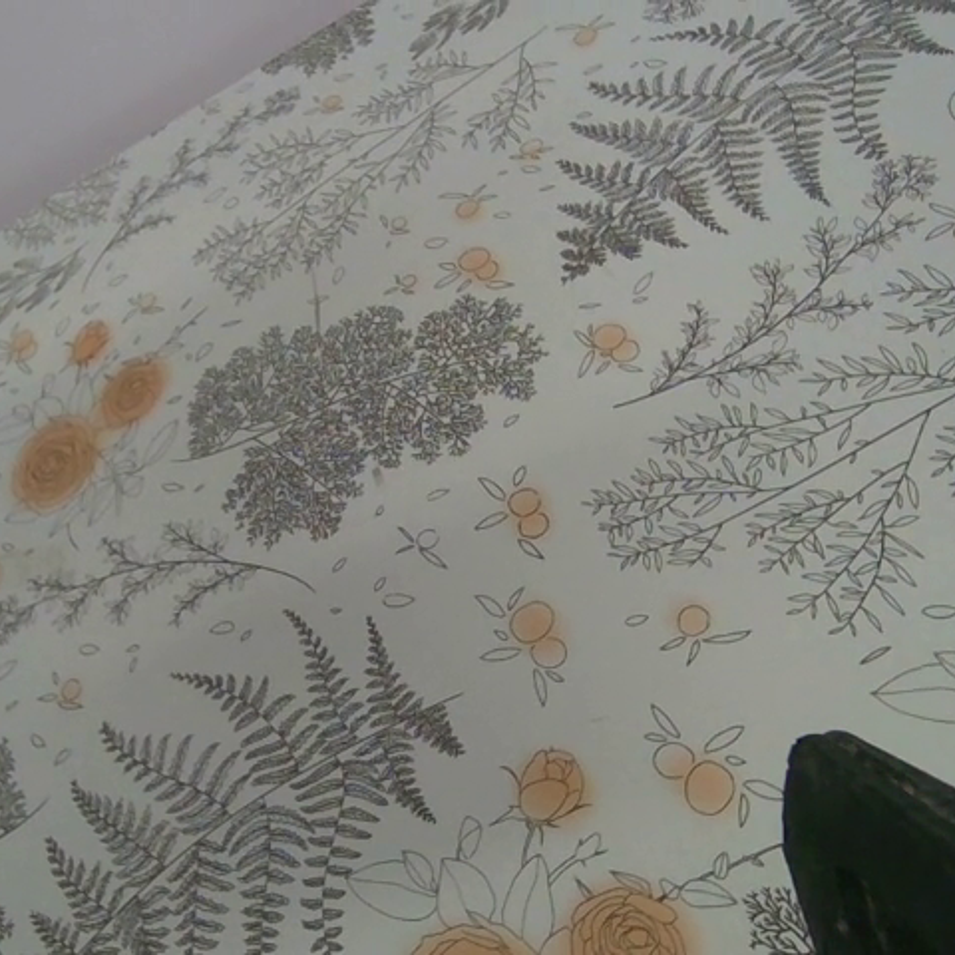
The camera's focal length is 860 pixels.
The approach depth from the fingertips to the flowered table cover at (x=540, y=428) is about eighteen centimetres.
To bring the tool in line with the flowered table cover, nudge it right.
